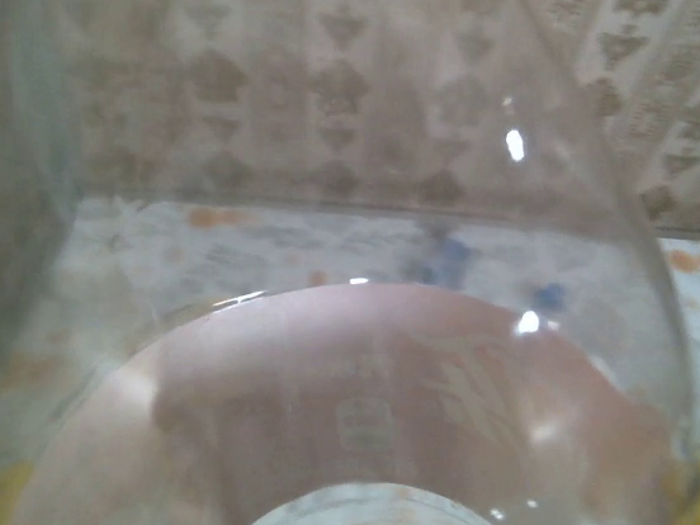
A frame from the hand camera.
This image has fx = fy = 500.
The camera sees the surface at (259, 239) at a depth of 23.8 in.
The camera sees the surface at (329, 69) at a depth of 20.9 in.
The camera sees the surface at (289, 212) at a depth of 25.1 in.
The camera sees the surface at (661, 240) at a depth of 25.6 in.
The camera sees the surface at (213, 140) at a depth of 24.0 in.
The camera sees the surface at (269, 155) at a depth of 24.6 in.
